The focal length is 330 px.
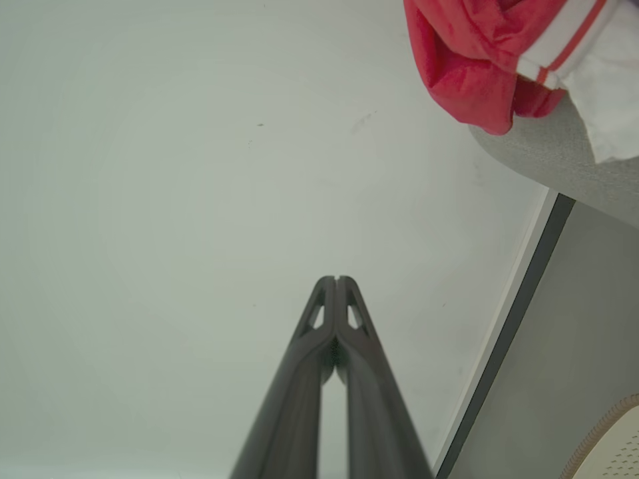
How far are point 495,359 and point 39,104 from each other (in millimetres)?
997

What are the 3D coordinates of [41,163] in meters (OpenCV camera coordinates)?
(-0.459, -0.125, 0.569)

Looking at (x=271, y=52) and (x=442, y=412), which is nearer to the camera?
(x=271, y=52)

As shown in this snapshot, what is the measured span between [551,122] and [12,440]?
1.20 m

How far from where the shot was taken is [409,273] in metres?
0.65

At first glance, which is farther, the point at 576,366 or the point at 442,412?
the point at 442,412

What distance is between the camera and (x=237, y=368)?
72.1 cm

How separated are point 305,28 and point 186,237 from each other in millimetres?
396

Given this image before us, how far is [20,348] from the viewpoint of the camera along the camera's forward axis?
688 mm

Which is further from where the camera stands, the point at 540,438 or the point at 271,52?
the point at 540,438

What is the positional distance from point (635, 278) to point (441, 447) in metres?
0.62

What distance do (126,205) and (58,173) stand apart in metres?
0.12

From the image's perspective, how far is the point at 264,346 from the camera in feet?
2.30

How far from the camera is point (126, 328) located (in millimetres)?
681

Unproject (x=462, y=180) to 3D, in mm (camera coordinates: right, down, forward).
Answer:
(258, -106, 586)

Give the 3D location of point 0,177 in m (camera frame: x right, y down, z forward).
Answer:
(-0.537, -0.103, 0.574)

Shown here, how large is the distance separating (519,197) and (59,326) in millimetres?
941

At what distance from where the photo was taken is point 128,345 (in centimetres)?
69.4

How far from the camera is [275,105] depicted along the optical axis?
0.55 metres

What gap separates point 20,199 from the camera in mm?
588

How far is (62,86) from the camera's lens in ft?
1.74
